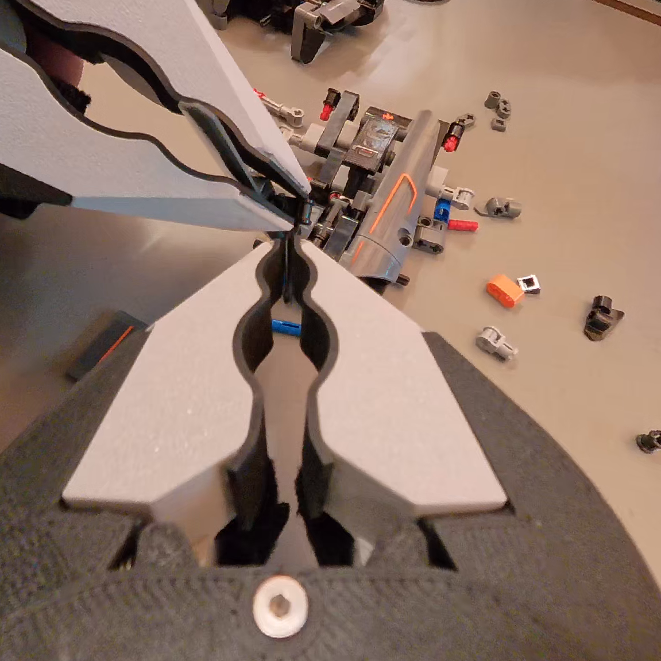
closer to camera (the panel at 221,147 vs the blue pin at 285,326) = the panel
depth reading for the surface at 402,372 = 8.8 cm
the surface at 275,266 z-depth = 11.9 cm
the surface at 494,128 observed depth = 28.4 cm
nearest pick (the surface at 194,484, the surface at 227,176) = the surface at 194,484
Euclidean the panel at 221,147–the surface at 402,372 = 7.9 cm
